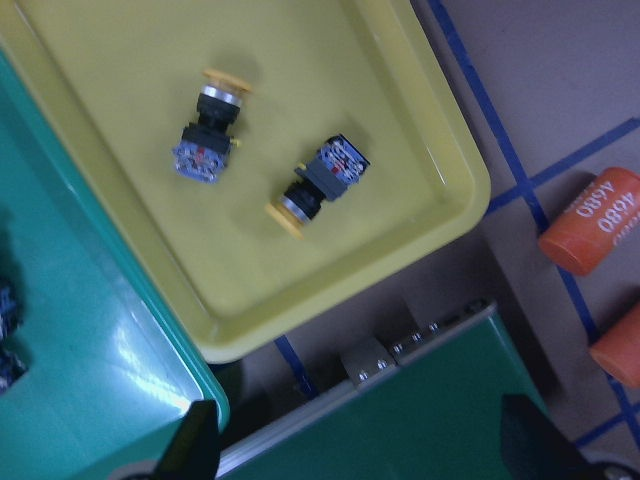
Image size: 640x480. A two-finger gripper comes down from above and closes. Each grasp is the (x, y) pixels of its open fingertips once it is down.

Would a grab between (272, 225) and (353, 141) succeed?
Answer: Yes

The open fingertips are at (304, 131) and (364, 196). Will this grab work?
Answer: Yes

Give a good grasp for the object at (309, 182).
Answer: [[286, 155], [338, 211]]

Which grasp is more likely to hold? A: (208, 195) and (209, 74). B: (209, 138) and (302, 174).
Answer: A

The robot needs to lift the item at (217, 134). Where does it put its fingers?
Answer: [[174, 122], [246, 152]]

